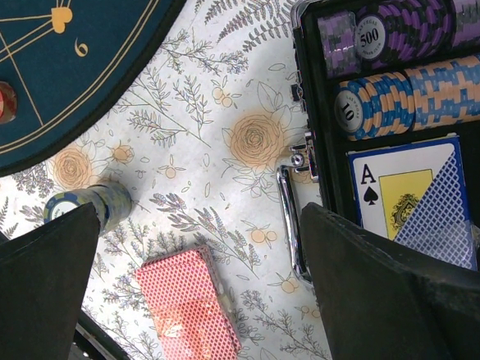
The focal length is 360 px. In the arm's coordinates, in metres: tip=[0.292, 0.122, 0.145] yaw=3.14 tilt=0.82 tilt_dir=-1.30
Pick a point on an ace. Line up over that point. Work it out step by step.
Ace: pixel (381, 188)
Where the gripper would land: (249, 173)
Gap right in the image ~ 0.091 m
Gap up in the image ~ -0.005 m
Image right, in the arm's axes = (cos(yaw), sin(yaw)) = (cos(3.14), sin(3.14)) = (-1.000, 0.002)
Image up, in the arm's axes = (-sin(yaw), cos(yaw)) = (-0.002, -1.000)
Move = gap right * image right + gap up * image up = 0.091 * (-1.000, 0.002) + (-0.005) * (-0.002, -1.000) = (-0.091, 0.005) m
Target = tip + move = (0.292, 0.122) + (-0.091, 0.005) = (0.201, 0.127) m
Length of the move = sqrt((-0.091)**2 + 0.005**2) = 0.091 m
Lined up to begin with (within 0.02 m)? 0.091 >= 0.02, so no
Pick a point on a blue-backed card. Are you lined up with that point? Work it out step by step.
Blue-backed card: pixel (436, 212)
Where the gripper would land: (249, 173)
Gap right in the image ~ 0.124 m
Gap up in the image ~ -0.020 m
Image right, in the arm's axes = (cos(yaw), sin(yaw)) = (cos(3.14), sin(3.14)) = (-1.000, 0.002)
Image up, in the arm's axes = (-sin(yaw), cos(yaw)) = (-0.002, -1.000)
Move = gap right * image right + gap up * image up = 0.124 * (-1.000, 0.002) + (-0.020) * (-0.002, -1.000) = (-0.124, 0.020) m
Target = tip + move = (0.292, 0.122) + (-0.124, 0.020) = (0.168, 0.142) m
Length of the move = sqrt((-0.124)**2 + 0.020**2) = 0.126 m
Lined up (within 0.02 m)? 0.126 >= 0.02, so no
